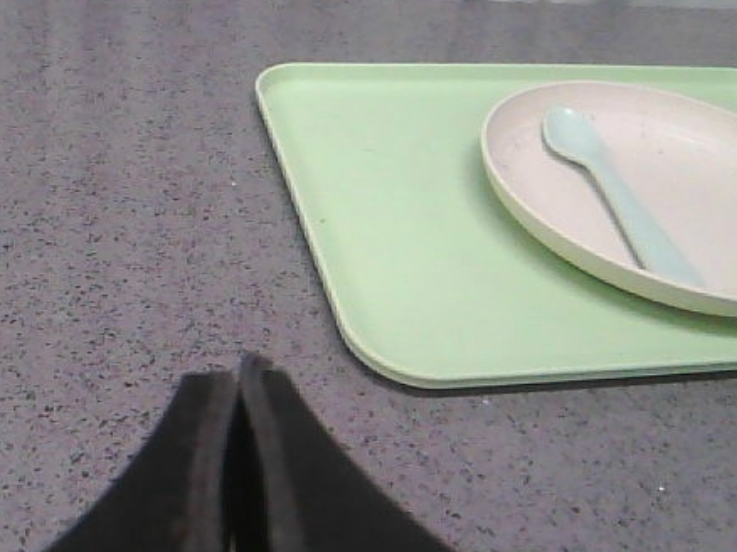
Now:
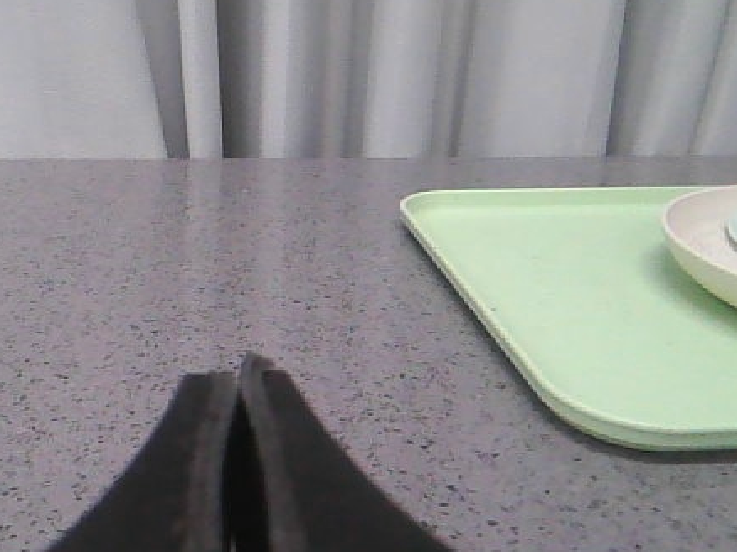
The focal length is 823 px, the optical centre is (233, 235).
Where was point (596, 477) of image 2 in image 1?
[373, 412]
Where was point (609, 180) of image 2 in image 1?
[460, 38]
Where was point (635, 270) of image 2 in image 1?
[455, 169]
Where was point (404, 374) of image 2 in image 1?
[234, 299]
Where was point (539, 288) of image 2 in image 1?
[367, 191]
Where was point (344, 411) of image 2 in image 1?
[176, 345]
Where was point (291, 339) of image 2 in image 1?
[137, 256]
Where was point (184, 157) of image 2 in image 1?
out of view
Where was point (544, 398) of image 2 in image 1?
[344, 337]
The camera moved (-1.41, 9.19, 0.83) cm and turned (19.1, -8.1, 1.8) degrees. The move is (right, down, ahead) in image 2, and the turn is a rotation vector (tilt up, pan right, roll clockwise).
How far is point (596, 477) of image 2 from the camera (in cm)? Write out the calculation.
Match in image 1: (373, 412)
Lens distortion: small
Without the rotation = (373, 412) rotated by (-19.1, 8.1, -1.8) degrees = (539, 741)
Shift in y = 741 - 477 = 264 px
Pixels from centre = 741 - 235 = 506 px
Depth = (focal length * move down - pixels from centre * move ahead) / shift = (823 * 9.19 - 506 * 0.83) / 264 = (7563.37 - 419.98) / 264 = 7143.39 / 264 = 27.1 cm
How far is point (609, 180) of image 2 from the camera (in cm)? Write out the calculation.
Match in image 1: (460, 38)
Lens distortion: small
Without the rotation = (460, 38) rotated by (-19.1, 8.1, -1.8) degrees = (582, 305)
Shift in y = 305 - 180 = 125 px
Pixels from centre = 305 - 235 = 70 px
Depth = (focal length * move down - pixels from centre * move ahead) / shift = (823 * 9.19 - 70 * 0.83) / 125 = (7563.37 - 58.1) / 125 = 7505.27 / 125 = 60.0 cm
